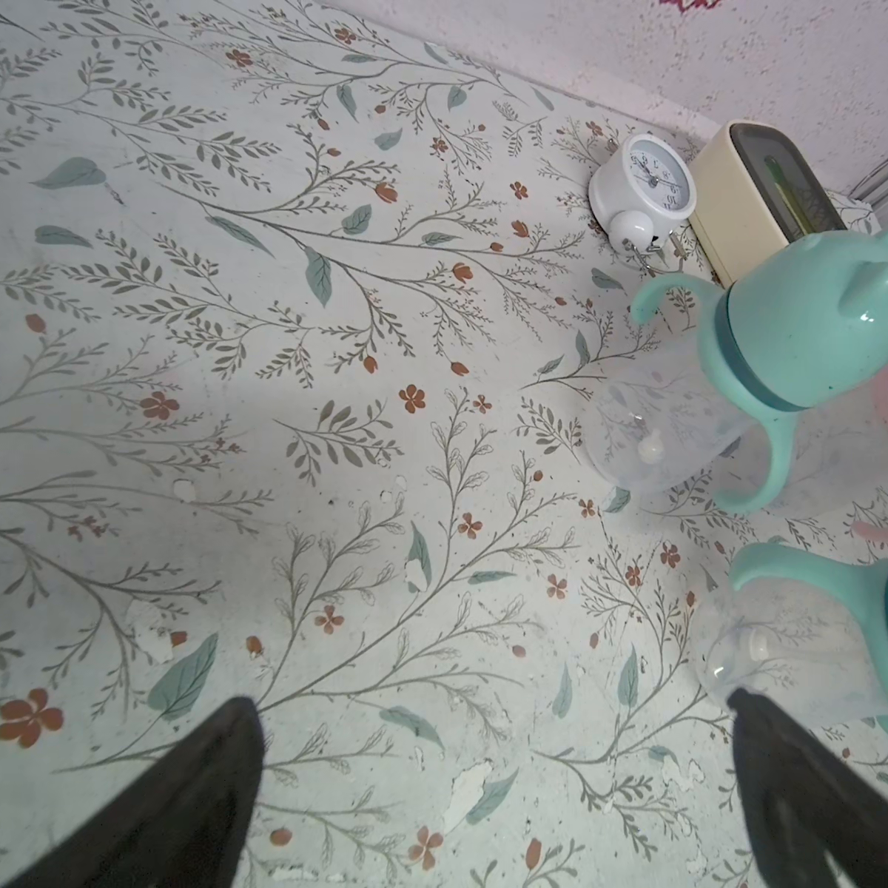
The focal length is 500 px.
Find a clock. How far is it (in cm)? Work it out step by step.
Pixel: (641, 186)
Endpoints: (612, 155), (669, 233)
Apparent size = sqrt((669 - 612)^2 + (233 - 155)^2) = 97 px
Actual size ≈ 7.3 cm
Depth = focal length * actual size / apparent size = 500 * 7.3 / 97 = 37.6 cm
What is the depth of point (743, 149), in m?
0.448
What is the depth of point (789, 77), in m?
0.563
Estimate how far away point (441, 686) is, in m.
0.241
